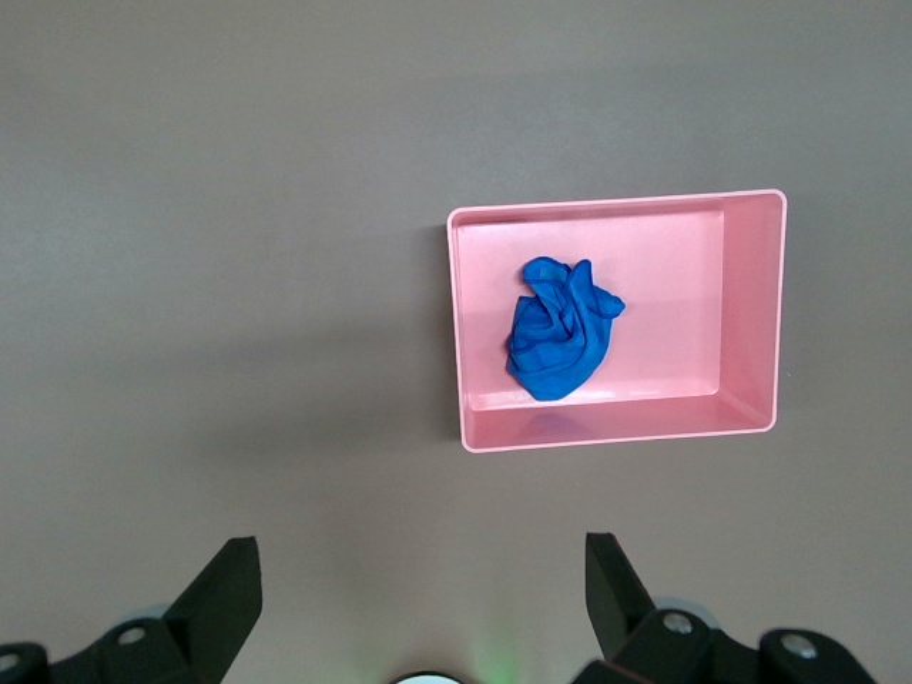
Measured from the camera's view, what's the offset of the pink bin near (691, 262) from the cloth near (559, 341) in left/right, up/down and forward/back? Right: 15.2 cm, then up: 8.8 cm, then forward: 1.2 cm.
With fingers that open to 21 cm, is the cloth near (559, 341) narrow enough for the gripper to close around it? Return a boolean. True
